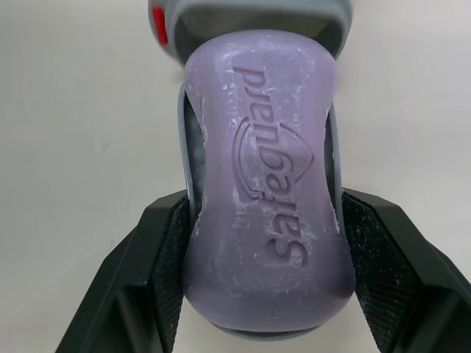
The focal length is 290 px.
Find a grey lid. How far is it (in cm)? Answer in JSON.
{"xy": [192, 22], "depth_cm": 8.8}
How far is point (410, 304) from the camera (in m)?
0.059
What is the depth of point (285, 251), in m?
0.071
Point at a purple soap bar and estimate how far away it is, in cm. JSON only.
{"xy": [268, 268], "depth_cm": 7.0}
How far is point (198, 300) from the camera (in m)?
0.074
